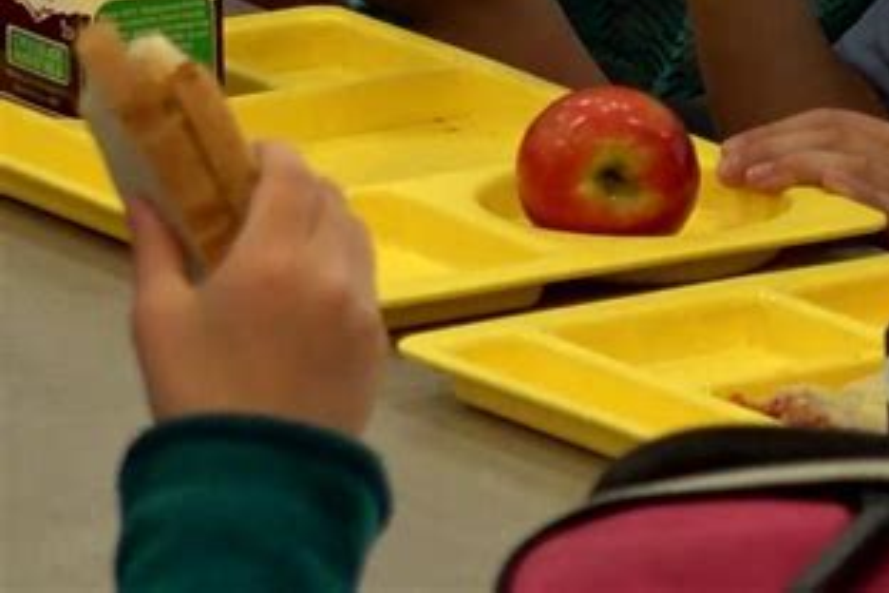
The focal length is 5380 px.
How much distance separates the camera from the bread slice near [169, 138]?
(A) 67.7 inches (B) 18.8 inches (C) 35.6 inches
A

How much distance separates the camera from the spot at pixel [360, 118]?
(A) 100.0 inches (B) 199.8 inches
A

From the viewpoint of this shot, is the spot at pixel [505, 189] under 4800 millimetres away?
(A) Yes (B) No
A

